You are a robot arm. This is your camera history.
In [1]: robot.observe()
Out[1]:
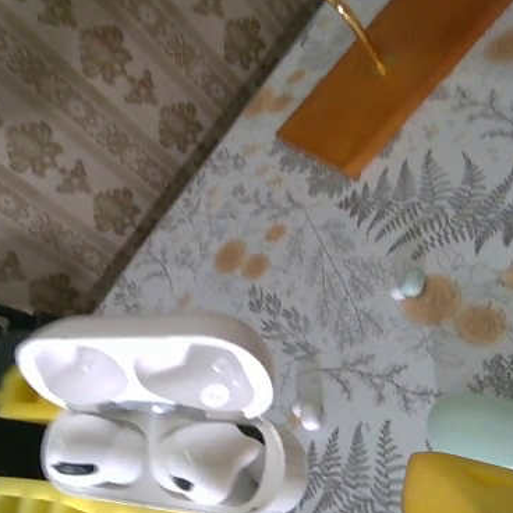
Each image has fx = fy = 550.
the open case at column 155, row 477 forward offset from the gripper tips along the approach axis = 0.6 in
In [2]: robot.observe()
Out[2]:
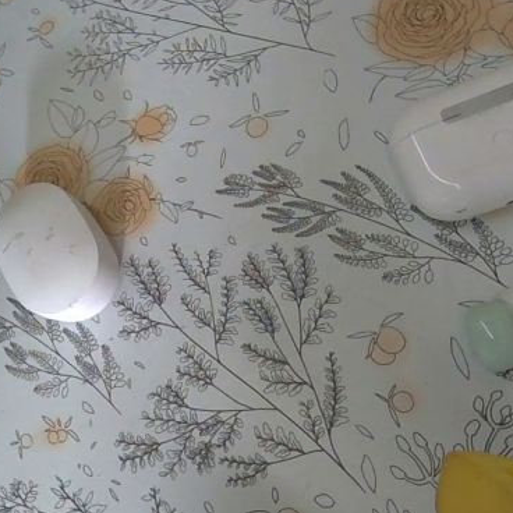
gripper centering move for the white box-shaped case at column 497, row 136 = right: 3.8 in, up: 1.6 in
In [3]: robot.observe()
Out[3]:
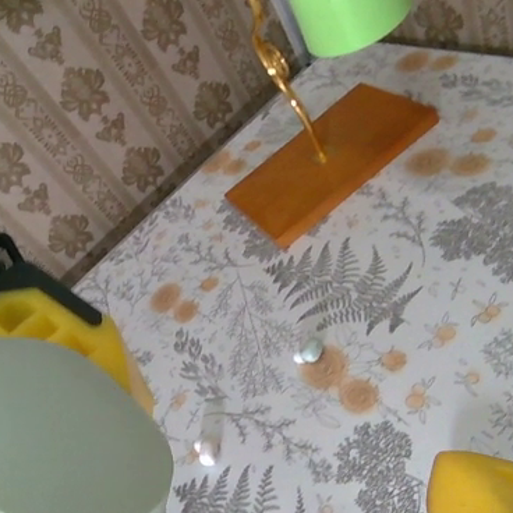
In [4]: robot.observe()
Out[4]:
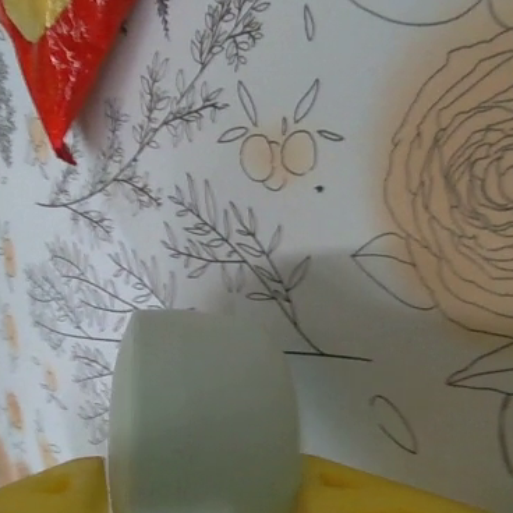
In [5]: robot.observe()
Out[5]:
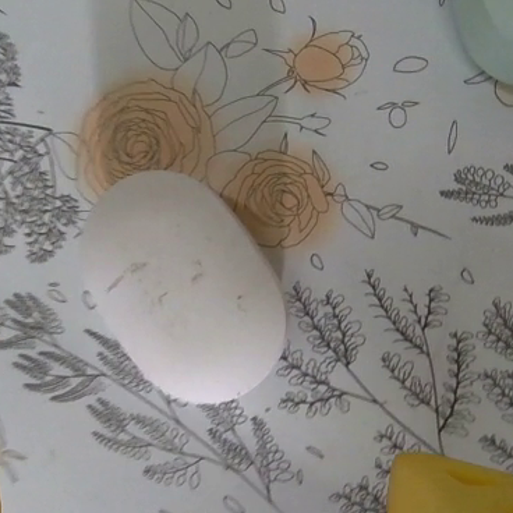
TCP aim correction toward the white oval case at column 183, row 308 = left: 0.1 in, up: 0.4 in
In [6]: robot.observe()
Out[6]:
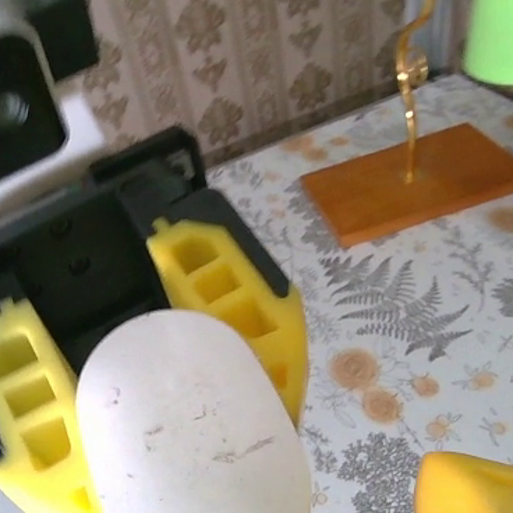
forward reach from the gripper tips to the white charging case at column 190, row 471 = 0.3 in
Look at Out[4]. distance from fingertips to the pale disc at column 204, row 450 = 0.9 in
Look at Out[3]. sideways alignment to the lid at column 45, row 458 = left: 1.1 in
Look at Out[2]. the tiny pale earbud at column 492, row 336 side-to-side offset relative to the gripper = right: 3.8 in
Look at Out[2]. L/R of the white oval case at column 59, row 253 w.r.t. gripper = left
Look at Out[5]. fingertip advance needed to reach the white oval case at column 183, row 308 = 1.6 in
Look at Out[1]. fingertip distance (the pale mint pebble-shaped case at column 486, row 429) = 10.6 in
